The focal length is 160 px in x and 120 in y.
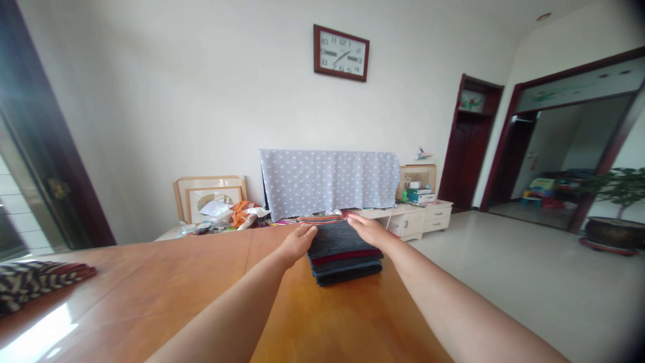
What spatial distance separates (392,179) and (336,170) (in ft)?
2.18

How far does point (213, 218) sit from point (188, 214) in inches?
14.51

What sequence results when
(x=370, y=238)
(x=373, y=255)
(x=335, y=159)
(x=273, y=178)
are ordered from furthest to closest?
(x=335, y=159)
(x=273, y=178)
(x=373, y=255)
(x=370, y=238)

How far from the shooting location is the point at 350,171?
1.48 m

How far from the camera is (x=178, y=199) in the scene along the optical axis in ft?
4.50

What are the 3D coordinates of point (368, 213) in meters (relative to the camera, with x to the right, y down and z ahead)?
(0.445, 0.361, 1.610)

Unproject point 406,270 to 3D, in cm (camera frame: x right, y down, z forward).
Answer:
(15.0, 20.4, 29.2)

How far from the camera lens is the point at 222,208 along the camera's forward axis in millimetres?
1304

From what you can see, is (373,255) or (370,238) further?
(373,255)

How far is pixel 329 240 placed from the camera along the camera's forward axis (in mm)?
420

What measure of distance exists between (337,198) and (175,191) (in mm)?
1388

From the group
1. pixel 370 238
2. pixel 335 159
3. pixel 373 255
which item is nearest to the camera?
pixel 370 238

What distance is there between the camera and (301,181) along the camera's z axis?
1351 millimetres

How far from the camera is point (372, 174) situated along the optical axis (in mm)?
1586

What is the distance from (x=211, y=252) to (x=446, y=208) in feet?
7.54

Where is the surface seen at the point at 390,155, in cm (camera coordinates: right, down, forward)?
(67.5, -40.8, 162.7)

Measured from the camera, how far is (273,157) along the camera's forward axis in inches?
47.97

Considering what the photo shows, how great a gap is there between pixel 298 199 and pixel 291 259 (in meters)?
1.06

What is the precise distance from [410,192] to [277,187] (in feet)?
5.32

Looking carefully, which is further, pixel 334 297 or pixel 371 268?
pixel 371 268

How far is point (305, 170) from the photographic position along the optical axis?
52.19 inches

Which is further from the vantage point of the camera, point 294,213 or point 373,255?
point 294,213

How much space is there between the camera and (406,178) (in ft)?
6.90
